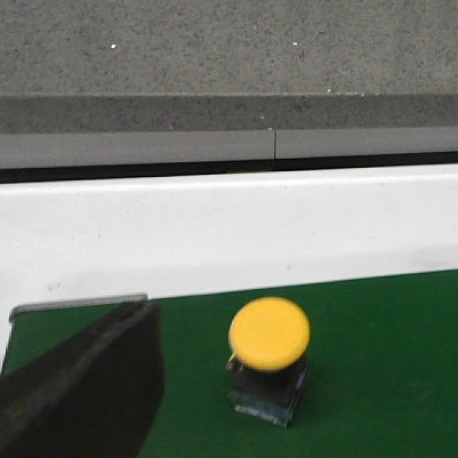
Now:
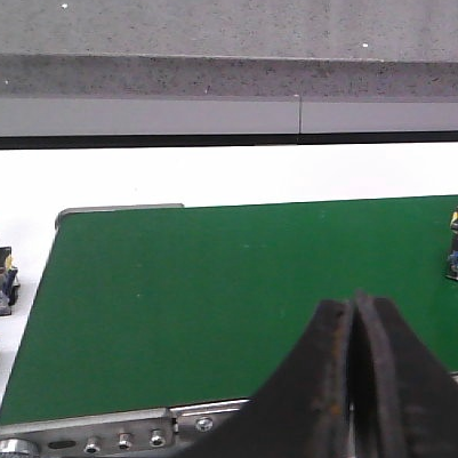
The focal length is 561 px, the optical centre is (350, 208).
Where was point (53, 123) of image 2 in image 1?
[5, 160]
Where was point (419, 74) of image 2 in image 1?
[402, 107]
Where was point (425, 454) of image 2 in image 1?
on the gripper
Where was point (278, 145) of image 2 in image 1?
[251, 175]
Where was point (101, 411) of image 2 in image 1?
out of view
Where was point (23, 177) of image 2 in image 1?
out of view
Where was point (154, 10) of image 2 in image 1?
[112, 26]
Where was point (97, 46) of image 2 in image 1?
[47, 83]
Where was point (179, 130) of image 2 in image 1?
[144, 163]
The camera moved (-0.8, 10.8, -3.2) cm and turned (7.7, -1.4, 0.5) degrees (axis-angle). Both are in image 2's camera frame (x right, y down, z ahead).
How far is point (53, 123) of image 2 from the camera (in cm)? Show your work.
In image 1: (5, 160)
Lens distortion: too large to triangulate
Depth ≈ 53.4 cm
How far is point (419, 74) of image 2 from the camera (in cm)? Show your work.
In image 1: (402, 107)
Lens distortion: small
With the camera's turn undone = (402, 107) rotated by (-7.7, 1.4, -0.5) degrees = (414, 183)
Shift in y = 183 − 74 = 109 px
Pixels from centre = 183 − 208 = -25 px
Depth = (focal length × move down − pixels from centre × move ahead) ÷ shift = (561 × 10.8 − (-25) × (-3.2)) ÷ 109 = (6058.8 − 80) ÷ 109 = 5978.8 ÷ 109 = 54.9 cm
